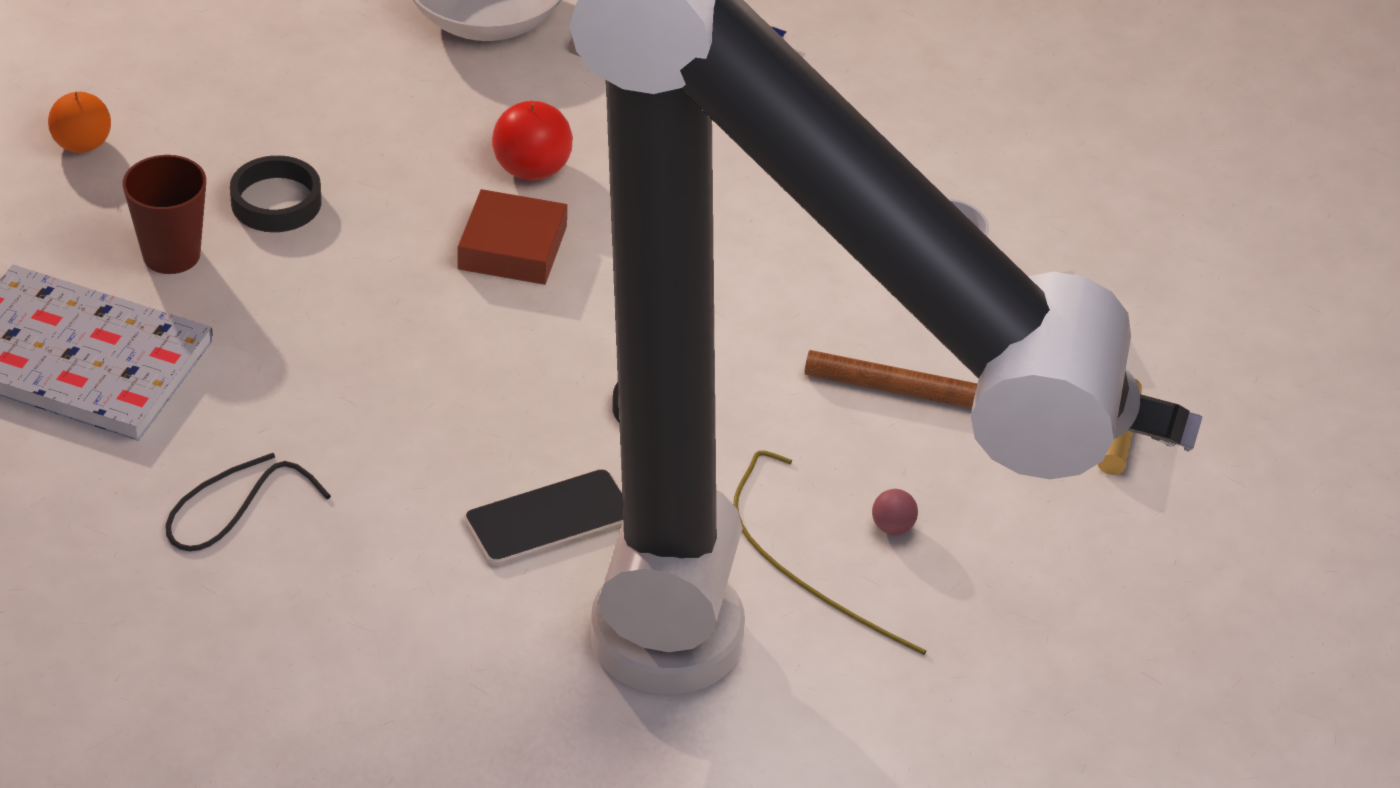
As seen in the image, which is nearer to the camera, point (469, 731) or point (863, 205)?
point (863, 205)

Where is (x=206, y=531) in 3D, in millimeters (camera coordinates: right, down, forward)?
(-453, 126, 2948)

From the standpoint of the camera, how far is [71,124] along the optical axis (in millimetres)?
3275

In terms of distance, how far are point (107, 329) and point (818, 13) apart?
0.90 m

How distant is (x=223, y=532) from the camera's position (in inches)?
115.80

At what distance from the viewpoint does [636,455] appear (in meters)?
2.67

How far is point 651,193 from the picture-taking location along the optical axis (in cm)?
246.4

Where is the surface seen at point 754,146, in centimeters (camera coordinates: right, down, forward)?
(4.0, -18.1, 235.5)

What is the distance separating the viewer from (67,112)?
10.751ft

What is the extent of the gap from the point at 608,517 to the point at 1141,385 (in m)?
0.55

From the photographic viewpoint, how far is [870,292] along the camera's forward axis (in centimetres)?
321.7

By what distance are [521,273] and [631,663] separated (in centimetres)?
53.8

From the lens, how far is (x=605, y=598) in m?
2.77

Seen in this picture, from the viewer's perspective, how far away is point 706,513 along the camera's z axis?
2732 mm

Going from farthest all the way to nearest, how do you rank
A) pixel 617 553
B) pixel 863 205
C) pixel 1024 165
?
pixel 1024 165
pixel 617 553
pixel 863 205

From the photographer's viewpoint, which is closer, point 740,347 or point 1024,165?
point 740,347

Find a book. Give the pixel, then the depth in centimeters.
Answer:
[91, 352], 308.1 centimeters

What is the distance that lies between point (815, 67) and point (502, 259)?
47.7cm
